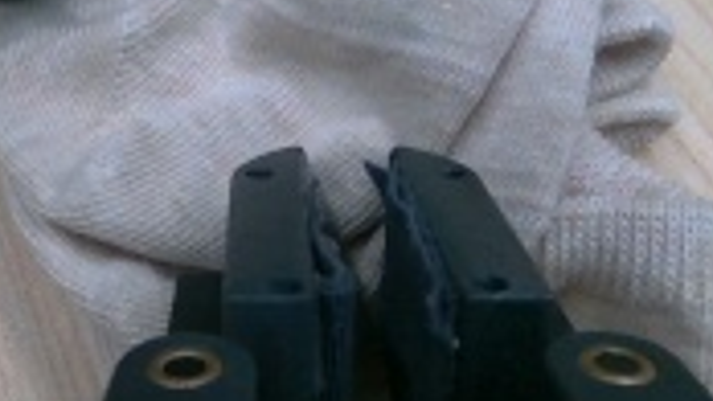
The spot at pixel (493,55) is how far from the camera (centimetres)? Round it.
9 centimetres
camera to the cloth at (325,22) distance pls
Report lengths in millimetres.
94 millimetres
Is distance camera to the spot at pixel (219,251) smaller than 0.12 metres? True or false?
True
